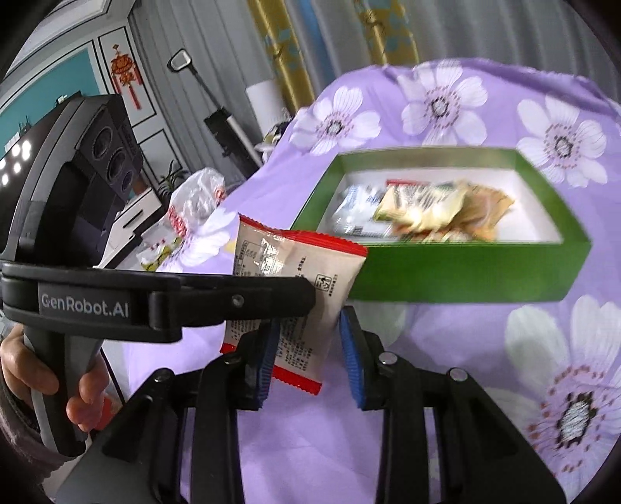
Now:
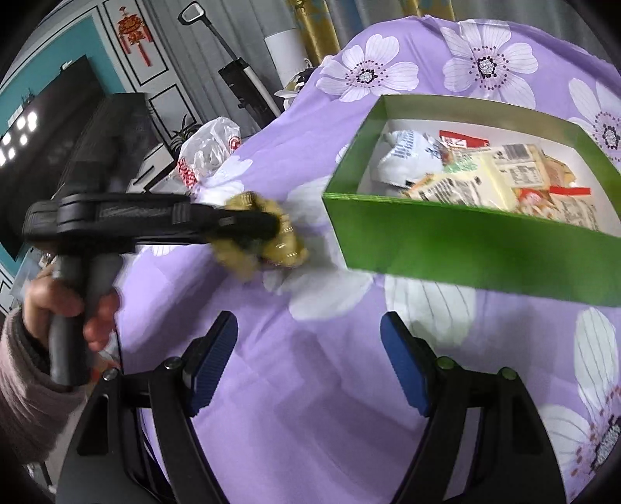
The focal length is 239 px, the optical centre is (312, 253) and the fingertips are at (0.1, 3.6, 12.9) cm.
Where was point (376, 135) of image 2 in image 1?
[333, 190]
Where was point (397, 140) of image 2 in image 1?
[346, 195]
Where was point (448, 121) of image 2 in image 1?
[396, 169]
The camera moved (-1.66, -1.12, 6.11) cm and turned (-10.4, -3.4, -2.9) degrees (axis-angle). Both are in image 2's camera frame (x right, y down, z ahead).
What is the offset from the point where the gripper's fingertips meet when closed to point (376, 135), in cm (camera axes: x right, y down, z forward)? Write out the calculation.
Match in image 1: (333, 190)
Lens distortion: too large to triangulate
Depth by eye ≈ 20.8 cm
Right of the camera ≈ 6.3 cm
Down from the camera ≈ -11.6 cm
From the fingertips = (right, down, depth) − fingertips = (6.3, -11.6, 20.8) − (0.1, 3.6, 12.9) = (6.2, -15.2, 7.9) cm
Would closing now pinch that exact spot? no
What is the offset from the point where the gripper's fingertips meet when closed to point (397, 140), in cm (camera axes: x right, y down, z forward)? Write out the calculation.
Match in image 1: (346, 195)
Lens distortion: too large to triangulate
Depth by eye ≈ 20.0 cm
Right of the camera ≈ 8.2 cm
Down from the camera ≈ -10.8 cm
From the fingertips = (right, down, depth) − fingertips = (8.2, -10.8, 20.0) − (0.1, 3.6, 12.9) = (8.1, -14.4, 7.1) cm
Would closing now pinch that exact spot? no
